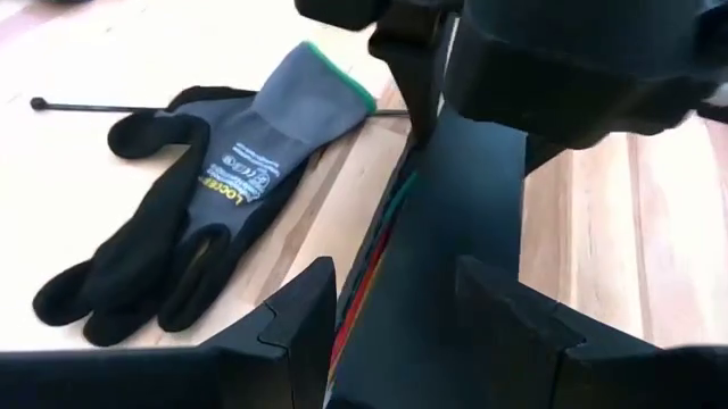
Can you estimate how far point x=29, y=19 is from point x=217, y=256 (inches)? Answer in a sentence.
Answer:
The real-world distance between point x=217, y=256 and point x=29, y=19 is approximately 11.2 inches.
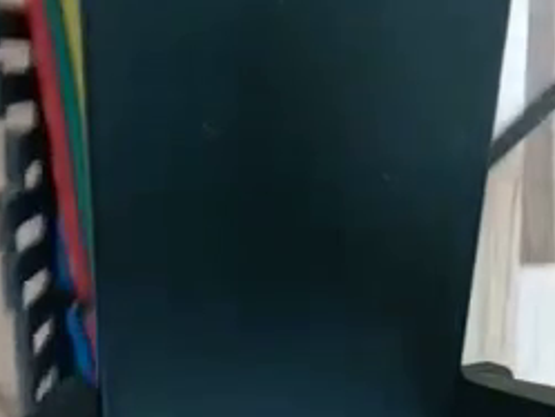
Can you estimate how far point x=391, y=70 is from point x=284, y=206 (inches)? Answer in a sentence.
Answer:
The real-world distance between point x=284, y=206 and point x=391, y=70 is approximately 0.8 inches.
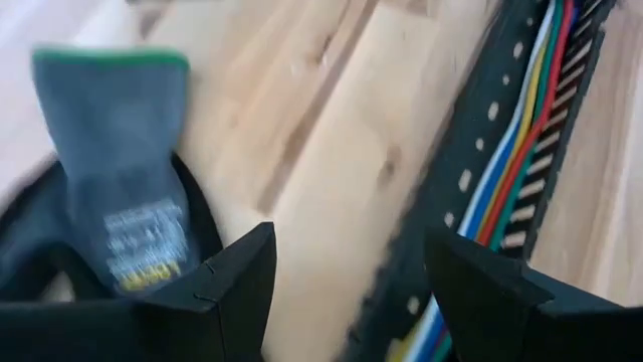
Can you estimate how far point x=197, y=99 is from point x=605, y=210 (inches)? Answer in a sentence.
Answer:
The real-world distance between point x=605, y=210 and point x=197, y=99 is approximately 9.8 inches.
